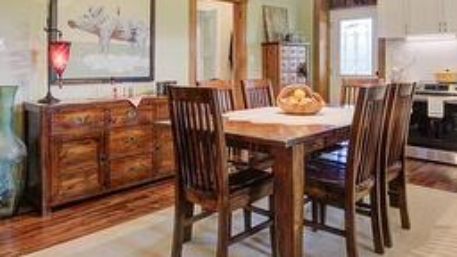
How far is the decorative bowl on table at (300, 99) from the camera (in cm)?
259.5
